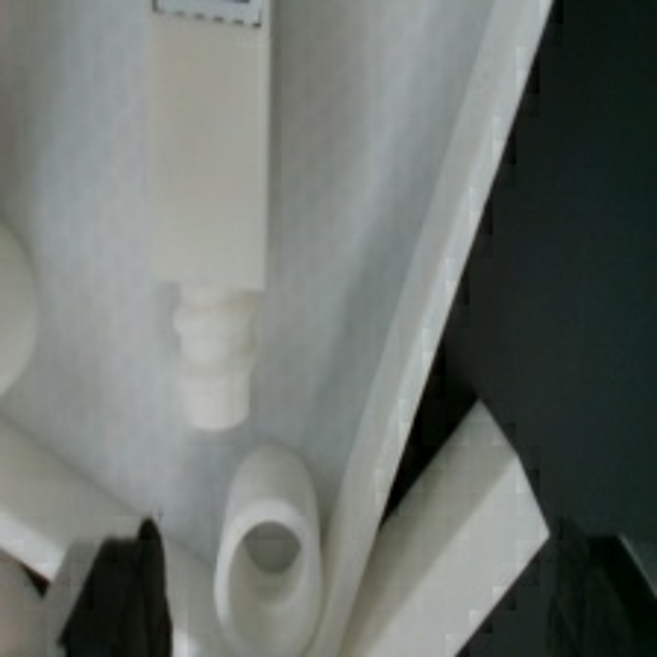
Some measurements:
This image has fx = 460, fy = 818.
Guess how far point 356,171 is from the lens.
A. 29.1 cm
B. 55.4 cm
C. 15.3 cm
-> C. 15.3 cm
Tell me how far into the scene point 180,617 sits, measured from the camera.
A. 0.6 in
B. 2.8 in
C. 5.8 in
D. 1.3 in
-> C. 5.8 in
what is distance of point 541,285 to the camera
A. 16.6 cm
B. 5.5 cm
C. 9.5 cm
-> A. 16.6 cm
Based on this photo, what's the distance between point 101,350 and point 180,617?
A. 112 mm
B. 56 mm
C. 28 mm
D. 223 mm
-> B. 56 mm
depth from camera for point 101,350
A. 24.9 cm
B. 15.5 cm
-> B. 15.5 cm
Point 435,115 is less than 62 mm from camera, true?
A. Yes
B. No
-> B. No
